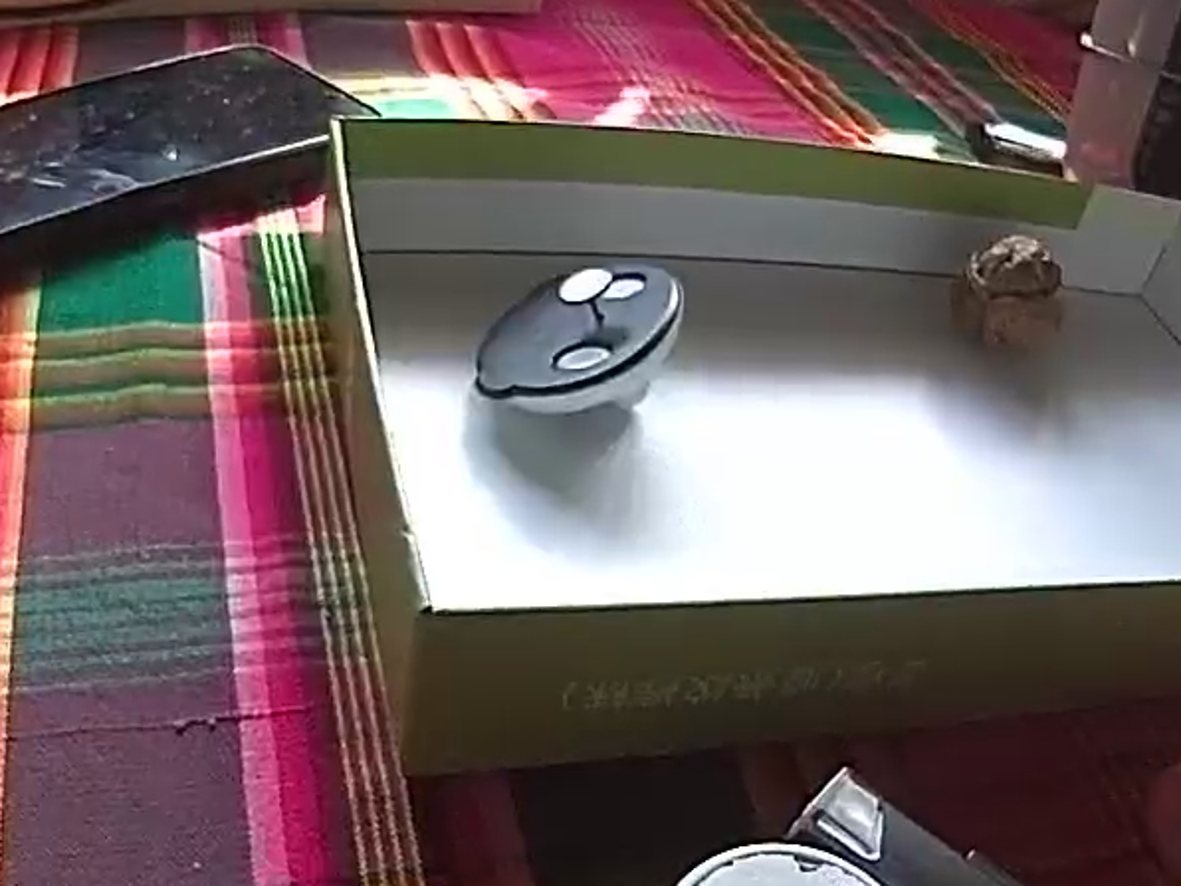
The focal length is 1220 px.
Operator: Image question: is the open box at (888, 645) up or down from the phone?
Robot: down
Operator: Is the black key fob narrower than a width of 0.03 m?
Robot: no
Operator: quick one: does the black key fob move right or left to get to the phone?
Robot: left
Operator: Going by the photo, to move the phone to where the walnut is, would you go right or left?
Robot: right
Operator: The black key fob: which way does the open box at (888, 645) have to move to get there, right or left?
Robot: left
Operator: The open box at (888, 645) is the goal: which vertical direction on screen gets the black key fob there?
Robot: down
Operator: which direction in depth does the walnut travel to get to the open box at (888, 645): farther from the camera or closer to it?
Robot: closer
